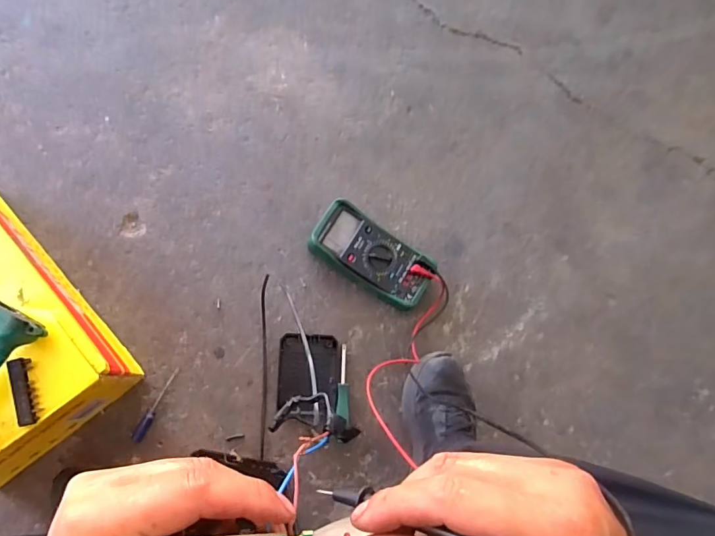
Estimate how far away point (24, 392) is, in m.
0.500
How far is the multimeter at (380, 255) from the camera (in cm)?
74.6
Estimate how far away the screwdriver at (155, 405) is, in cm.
71.3
